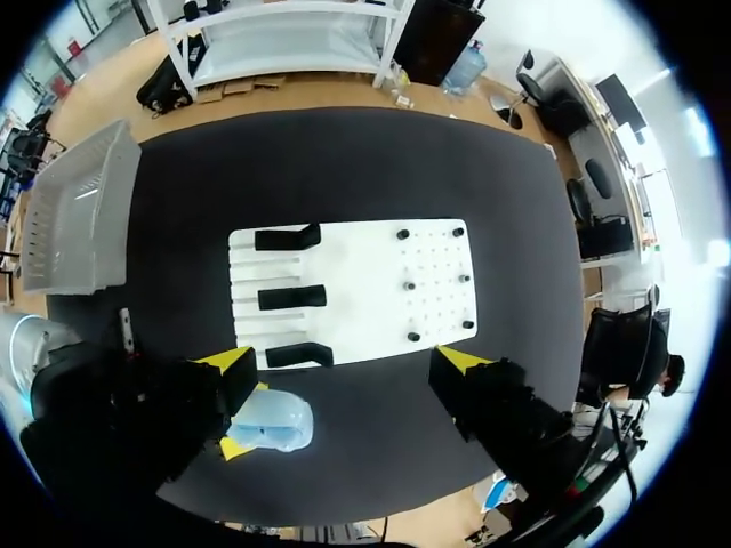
Operator: Depth to the spot at (371, 392), please. Roughly is fine.
Robot: roughly 0.26 m
Operator: Camera distance of the spot at (394, 265)? Roughly is fine.
Robot: roughly 0.28 m
Operator: what is distance of the case at (273, 425) to the camera
Roughly is fine.
Robot: roughly 0.09 m
Operator: Determine whether the spot at (549, 282) is located at a distance greater than 0.54 m from the camera.
Robot: nope
